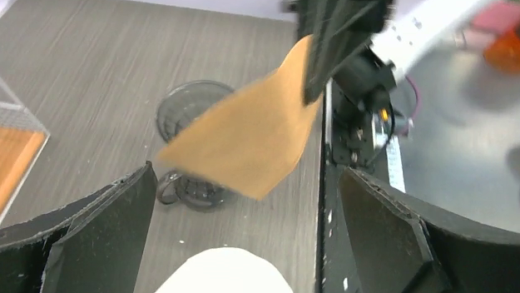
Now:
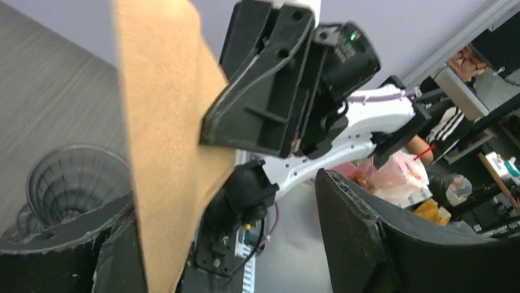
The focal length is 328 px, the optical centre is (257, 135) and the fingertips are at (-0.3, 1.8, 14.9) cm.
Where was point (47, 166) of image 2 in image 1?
[167, 108]
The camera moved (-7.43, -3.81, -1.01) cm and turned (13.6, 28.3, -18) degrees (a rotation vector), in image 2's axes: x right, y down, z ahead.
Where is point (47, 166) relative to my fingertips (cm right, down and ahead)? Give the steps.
In image 1: (167, 108)
Lens distortion: small
With the camera's turn undone = (167, 108) rotated by (-13.6, -28.3, 18) degrees = (-47, 124)
Disparity in x = -47 - 47 = -94 px
Pixels from centre = -47 - 257 = -304 px
Depth = (focal length × move right - pixels from centre × move ahead) / disparity = (328 × (-7.43) - (-304) × (-1.01)) / (-94) = (-2437.04 - 307.04) / (-94) = -2744.08 / (-94) = 29.2 cm
Right of the camera ≈ -18.9 cm
Down from the camera ≈ 2.7 cm
Offset = (right, down, depth) - fingertips = (-18.9, 2.7, 29.2) - (-0.3, 1.8, 14.9) = (-18.6, 0.9, 14.3) cm
Between the fingers? no
